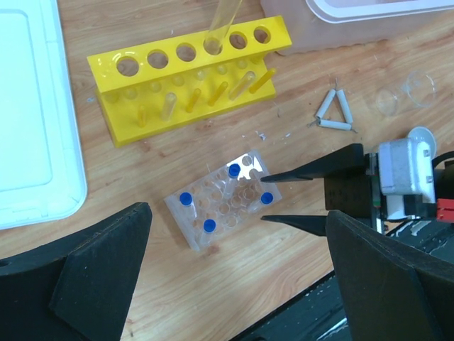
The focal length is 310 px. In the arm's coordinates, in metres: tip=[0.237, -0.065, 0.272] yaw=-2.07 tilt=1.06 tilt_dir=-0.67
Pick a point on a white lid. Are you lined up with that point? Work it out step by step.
White lid: pixel (10, 182)
Going straight down, the gripper lands at: (184, 217)
Error right in the image ≈ -0.195 m
Error up in the image ≈ 0.035 m
Image right, in the arm's axes = (cos(yaw), sin(yaw)) = (cos(-2.07), sin(-2.07)) = (-0.479, -0.878)
Image up, in the arm's axes = (-sin(yaw), cos(yaw)) = (0.878, -0.479)
Move = error right × image right + error up × image up = -0.195 × (-0.479, -0.878) + 0.035 × (0.878, -0.479) = (0.124, 0.154) m
Goal = tip + move = (0.237, -0.065) + (0.124, 0.154) = (0.361, 0.089) m
Distance to move = √(0.124² + 0.154²) = 0.198 m
Lined up (within 0.02 m)? 0.198 ≥ 0.02, so no
